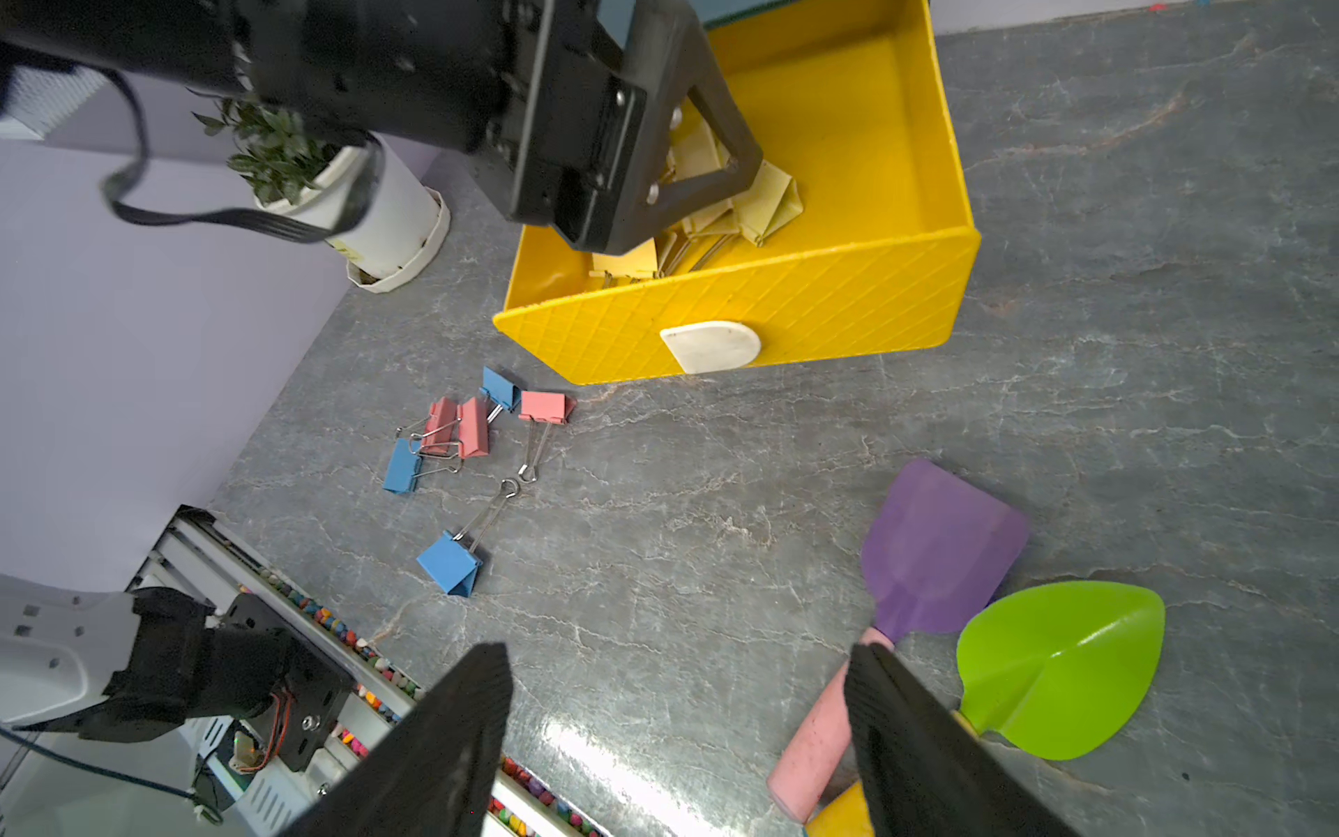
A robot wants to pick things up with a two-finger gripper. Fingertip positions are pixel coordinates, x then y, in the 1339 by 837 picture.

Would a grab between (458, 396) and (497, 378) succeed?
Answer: No

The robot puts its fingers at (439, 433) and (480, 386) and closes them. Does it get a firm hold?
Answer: No

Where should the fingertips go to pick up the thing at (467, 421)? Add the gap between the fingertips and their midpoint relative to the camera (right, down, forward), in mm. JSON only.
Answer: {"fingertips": [[476, 466], [479, 396]], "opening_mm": 73, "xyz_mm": [-191, 21, 461]}

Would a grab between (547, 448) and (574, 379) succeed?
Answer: Yes

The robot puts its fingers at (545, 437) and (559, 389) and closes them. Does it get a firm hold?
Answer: Yes

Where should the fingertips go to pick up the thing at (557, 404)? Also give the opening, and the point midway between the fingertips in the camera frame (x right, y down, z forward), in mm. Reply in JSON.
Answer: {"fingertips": [[542, 435], [556, 390]], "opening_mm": 44, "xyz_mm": [-116, 5, 442]}

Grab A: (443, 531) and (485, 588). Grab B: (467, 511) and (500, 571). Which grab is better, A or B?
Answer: A

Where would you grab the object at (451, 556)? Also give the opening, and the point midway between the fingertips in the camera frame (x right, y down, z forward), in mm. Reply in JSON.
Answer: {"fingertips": [[438, 592], [478, 534]], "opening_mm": 54, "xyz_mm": [-185, 126, 407]}

